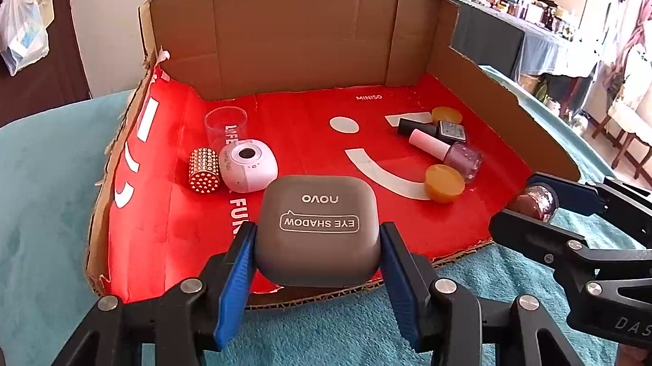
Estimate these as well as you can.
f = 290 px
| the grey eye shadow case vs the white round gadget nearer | grey eye shadow case |
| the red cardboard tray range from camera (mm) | 178 |
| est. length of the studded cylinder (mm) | 38 |
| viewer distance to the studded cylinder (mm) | 214 |
